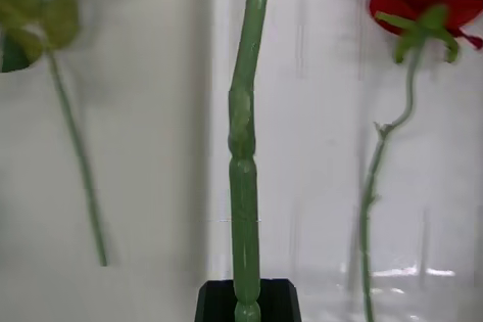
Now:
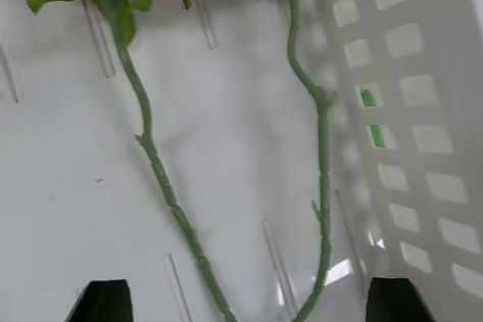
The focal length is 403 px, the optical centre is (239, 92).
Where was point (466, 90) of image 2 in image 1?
out of view
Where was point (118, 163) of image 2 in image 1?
[346, 136]
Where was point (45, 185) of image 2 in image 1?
[299, 134]
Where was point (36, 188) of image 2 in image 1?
[293, 134]
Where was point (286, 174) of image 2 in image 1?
[451, 183]
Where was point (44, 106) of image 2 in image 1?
[314, 85]
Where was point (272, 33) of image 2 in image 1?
[476, 83]
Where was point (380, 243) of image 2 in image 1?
out of view
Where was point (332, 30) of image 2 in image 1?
out of view
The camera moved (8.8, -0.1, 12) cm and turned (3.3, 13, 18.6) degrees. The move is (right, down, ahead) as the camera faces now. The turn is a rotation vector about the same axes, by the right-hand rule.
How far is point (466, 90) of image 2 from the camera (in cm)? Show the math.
Match in image 1: out of view, so can't triangulate
Estimated depth ~ 16.9 cm
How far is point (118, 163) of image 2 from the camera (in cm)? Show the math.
Match in image 1: (346, 136)
Lens distortion: small
With the camera's turn undone = (346, 136) rotated by (-3.3, -13, -18.6) degrees = (266, 136)
Shift in x = 266 - 118 = 148 px
Pixels from centre = 266 - 239 = 27 px
Depth = (focal length * move right - pixels from centre * move ahead) / shift = (403 * 8.8 - 27 * 12) / 148 = (3546.4 - 324) / 148 = 3222.4 / 148 = 21.8 cm
